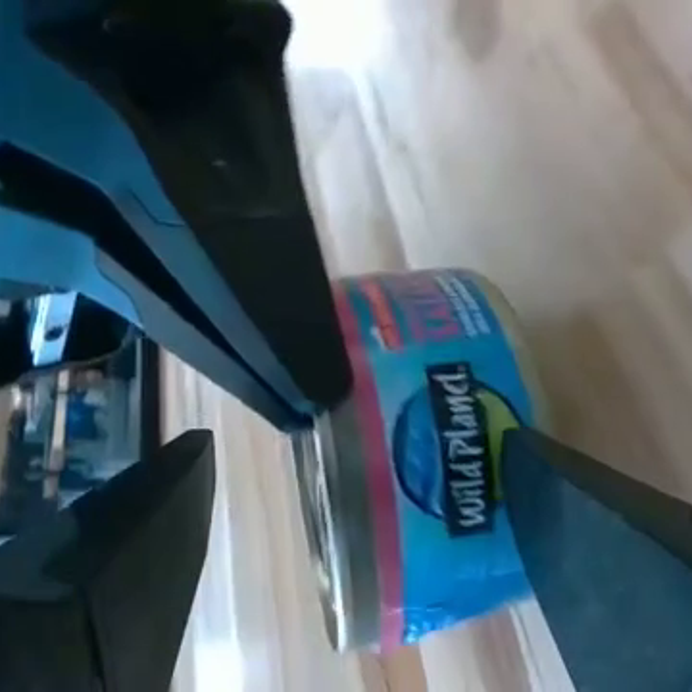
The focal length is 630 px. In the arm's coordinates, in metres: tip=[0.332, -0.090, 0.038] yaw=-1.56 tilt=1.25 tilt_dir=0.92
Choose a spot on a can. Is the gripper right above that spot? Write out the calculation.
Can: pixel (412, 546)
Spot straight below the gripper: (365, 460)
Error right in the image ≈ 0.005 m
Error up in the image ≈ -0.014 m
Image right, in the arm's axes = (cos(yaw), sin(yaw)) = (cos(-1.56), sin(-1.56)) = (0.011, -1.000)
Image up, in the arm's axes = (-sin(yaw), cos(yaw)) = (1.000, 0.011)
Move = error right × image right + error up × image up = 0.005 × (0.011, -1.000) + (-0.014) × (1.000, 0.011) = (-0.014, -0.005) m
Goal = tip + move = (0.332, -0.090) + (-0.014, -0.005) = (0.318, -0.095) m
Length of the move = √((-0.014)² + (-0.005)²) = 0.015 m
Lined up (within 0.02 m)? 0.015 < 0.02, so yes
